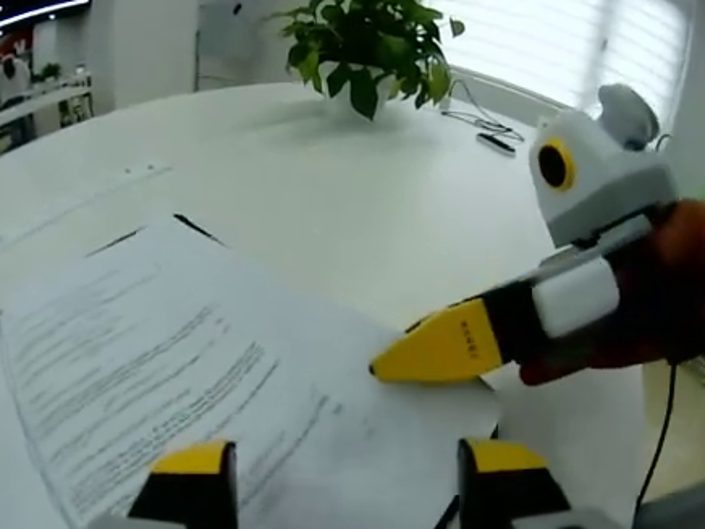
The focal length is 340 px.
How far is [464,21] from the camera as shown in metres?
1.74

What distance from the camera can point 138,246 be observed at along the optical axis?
241 millimetres

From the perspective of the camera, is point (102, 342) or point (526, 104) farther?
point (526, 104)

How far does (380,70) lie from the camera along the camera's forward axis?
0.59m

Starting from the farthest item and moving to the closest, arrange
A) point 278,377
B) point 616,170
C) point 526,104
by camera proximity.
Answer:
point 526,104, point 278,377, point 616,170

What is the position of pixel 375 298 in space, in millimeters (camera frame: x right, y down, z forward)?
(17, 24, 242)

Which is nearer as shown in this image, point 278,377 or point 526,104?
point 278,377

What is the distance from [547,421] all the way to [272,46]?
10.003ft

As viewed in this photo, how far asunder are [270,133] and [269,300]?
1.393 feet

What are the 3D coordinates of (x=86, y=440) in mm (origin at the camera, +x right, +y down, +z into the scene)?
(-131, 84, 112)

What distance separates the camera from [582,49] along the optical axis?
142.5cm

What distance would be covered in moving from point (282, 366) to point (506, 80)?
7.558 ft

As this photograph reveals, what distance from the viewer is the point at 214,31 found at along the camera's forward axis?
2.51 metres

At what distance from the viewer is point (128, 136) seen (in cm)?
51.5

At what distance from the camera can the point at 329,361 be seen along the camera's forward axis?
18.0 centimetres

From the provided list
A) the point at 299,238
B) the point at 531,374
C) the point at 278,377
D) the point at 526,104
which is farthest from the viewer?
the point at 526,104

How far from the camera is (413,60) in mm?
546

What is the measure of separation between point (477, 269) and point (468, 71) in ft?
6.97

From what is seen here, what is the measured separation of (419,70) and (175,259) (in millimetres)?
663

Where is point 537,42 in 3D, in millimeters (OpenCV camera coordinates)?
(1156, -1413, 1569)

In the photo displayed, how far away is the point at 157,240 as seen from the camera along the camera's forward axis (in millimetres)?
251

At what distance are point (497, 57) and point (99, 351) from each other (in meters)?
2.39
